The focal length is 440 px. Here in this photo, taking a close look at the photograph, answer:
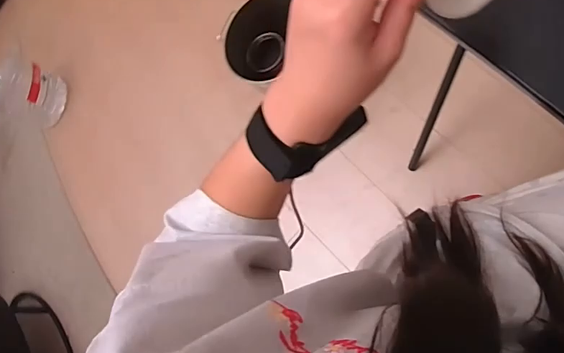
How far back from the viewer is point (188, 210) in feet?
1.171

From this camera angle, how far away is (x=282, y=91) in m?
0.289

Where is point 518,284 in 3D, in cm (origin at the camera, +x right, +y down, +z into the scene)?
(22.7, 11.6, 38.8)

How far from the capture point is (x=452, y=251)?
1.427ft

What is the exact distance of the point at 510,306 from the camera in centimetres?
36.7

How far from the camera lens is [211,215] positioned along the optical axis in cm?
34.2

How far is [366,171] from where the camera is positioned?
1.139m

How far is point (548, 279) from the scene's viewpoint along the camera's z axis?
1.259ft

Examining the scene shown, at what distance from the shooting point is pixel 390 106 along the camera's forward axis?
1.164 meters

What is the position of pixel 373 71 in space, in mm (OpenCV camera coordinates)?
(55, -64, 257)

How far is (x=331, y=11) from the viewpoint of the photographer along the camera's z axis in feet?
0.766
